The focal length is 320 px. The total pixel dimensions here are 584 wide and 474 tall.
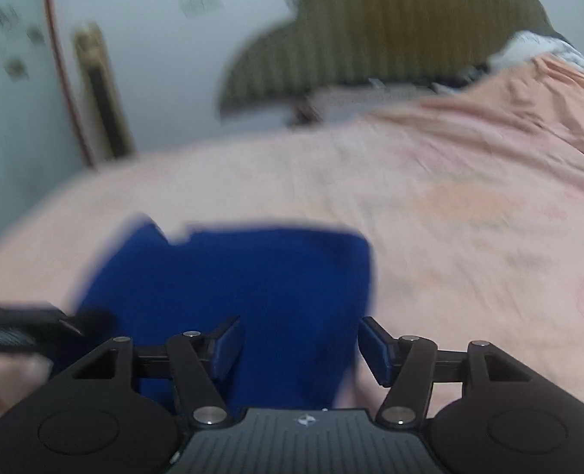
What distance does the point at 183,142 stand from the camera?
142.2cm

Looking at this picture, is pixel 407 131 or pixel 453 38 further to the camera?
pixel 453 38

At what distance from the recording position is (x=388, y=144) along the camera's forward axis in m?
0.471

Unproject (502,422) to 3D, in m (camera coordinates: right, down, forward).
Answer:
(0.041, 0.037, 0.046)

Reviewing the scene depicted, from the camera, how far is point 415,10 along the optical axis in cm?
109.6

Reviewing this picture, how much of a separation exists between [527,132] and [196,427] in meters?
0.534

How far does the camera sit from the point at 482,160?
361mm

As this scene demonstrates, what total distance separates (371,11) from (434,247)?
1.328m

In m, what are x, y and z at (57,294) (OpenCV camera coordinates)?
(-0.277, 0.065, 0.300)

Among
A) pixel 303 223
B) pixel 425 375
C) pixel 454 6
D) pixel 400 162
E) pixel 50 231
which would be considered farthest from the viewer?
pixel 454 6

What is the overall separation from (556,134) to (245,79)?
1207 millimetres

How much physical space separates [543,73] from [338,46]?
3.124 ft

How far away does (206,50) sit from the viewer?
121.0 centimetres

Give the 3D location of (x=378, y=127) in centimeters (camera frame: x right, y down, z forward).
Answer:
(15.7, -20.2, 55.1)

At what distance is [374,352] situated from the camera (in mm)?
105

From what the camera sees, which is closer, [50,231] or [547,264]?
[547,264]

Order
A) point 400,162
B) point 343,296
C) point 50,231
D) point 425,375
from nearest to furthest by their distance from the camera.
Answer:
point 425,375 → point 343,296 → point 400,162 → point 50,231

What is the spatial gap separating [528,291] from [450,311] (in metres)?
0.066

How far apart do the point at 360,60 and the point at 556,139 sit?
3.580 ft

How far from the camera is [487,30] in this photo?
1120 millimetres

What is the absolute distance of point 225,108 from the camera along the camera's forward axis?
4.390 ft

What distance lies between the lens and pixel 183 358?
0.080 m

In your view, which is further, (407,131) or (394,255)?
(407,131)
